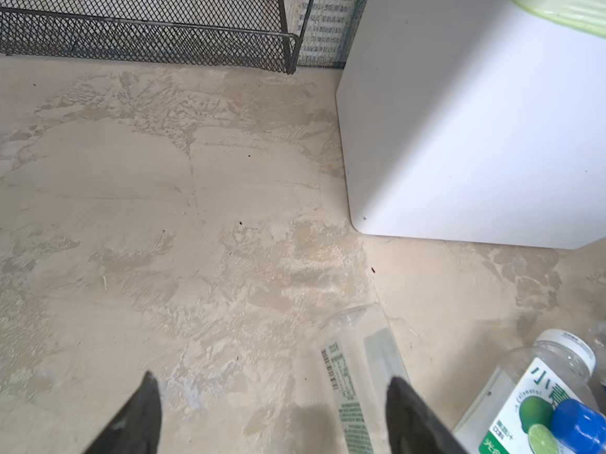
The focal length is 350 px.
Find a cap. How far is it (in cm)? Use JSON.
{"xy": [578, 427], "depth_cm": 23.7}
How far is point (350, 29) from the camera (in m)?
0.463
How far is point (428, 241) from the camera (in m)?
0.366
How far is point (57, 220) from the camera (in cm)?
31.9
